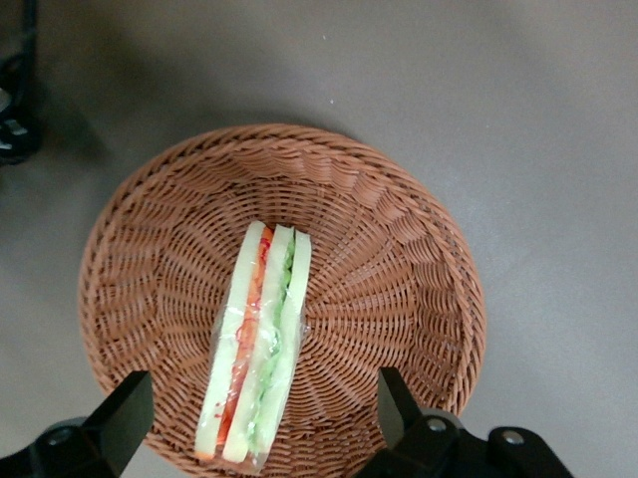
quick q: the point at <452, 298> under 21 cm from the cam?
No.
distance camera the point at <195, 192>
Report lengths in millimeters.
Approx. 287 mm.
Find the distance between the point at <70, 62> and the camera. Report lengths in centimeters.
Approx. 29.4 cm.
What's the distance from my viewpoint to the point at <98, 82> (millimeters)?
Approx. 296 mm.
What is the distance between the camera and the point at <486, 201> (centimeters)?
Approx. 29.6 cm.
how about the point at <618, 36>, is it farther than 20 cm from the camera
Yes.
